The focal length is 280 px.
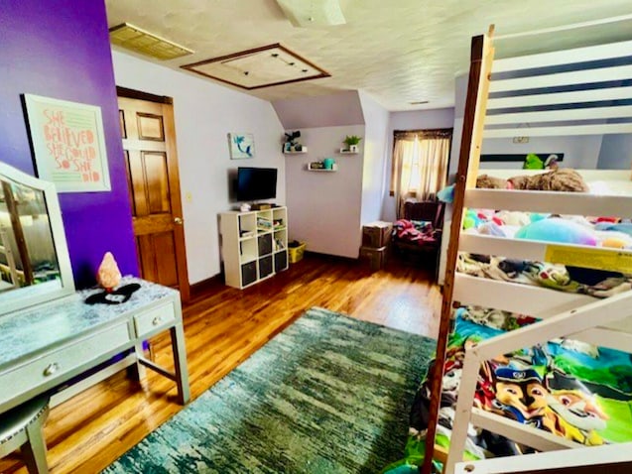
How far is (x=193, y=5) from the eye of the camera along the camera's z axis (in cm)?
174

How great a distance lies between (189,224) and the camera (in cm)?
323

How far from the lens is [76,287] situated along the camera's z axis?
64.6 inches

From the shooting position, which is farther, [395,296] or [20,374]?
[395,296]

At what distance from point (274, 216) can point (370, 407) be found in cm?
294

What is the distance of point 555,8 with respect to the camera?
1.77m

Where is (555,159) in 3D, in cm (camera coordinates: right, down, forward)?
(241, -79, 287)

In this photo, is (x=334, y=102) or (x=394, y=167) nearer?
(x=334, y=102)

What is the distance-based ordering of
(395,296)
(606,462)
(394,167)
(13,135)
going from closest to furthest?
(606,462) < (13,135) < (395,296) < (394,167)

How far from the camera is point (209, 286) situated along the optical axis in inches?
139

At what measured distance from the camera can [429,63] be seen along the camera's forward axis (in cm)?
268

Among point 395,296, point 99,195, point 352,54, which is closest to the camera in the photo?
point 99,195

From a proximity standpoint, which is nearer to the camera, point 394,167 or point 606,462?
point 606,462

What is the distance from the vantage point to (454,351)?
5.58ft

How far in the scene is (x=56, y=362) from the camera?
3.87ft

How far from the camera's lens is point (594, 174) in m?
2.26

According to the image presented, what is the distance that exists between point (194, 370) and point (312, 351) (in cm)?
88

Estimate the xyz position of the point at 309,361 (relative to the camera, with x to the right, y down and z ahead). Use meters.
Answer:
(-0.05, 0.95, 2.17)

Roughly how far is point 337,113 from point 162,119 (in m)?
2.25

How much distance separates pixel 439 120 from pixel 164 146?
427cm

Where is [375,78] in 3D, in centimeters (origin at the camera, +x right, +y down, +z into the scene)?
(66, -174, 313)

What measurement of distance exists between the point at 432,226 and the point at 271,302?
308 cm

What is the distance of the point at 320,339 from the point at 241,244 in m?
1.75
